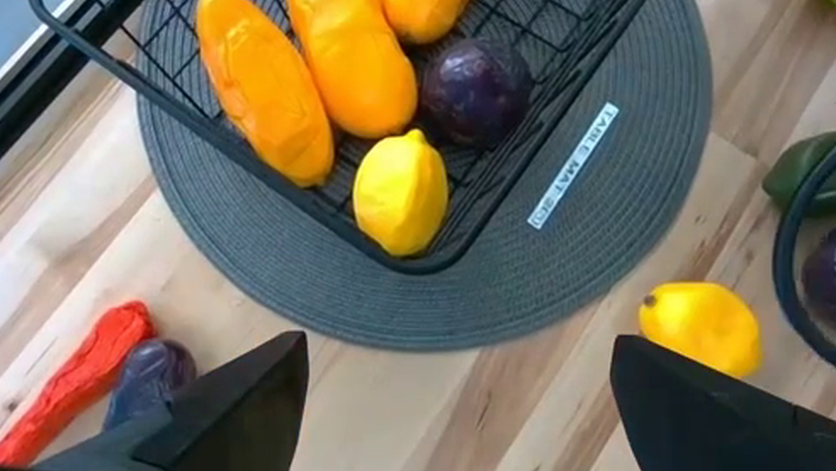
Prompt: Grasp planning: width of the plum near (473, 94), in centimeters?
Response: Somewhere near 6.2 cm.

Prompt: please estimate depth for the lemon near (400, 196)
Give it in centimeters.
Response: Approximately 29.5 cm.

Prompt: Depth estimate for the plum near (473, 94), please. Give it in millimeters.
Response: Maybe 298 mm.

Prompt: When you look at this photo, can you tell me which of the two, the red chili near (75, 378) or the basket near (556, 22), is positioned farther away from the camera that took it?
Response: The farther one is the basket.

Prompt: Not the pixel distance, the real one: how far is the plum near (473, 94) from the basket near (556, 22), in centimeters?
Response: approx 11.5 cm

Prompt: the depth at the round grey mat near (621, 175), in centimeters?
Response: Close to 34.3 cm.

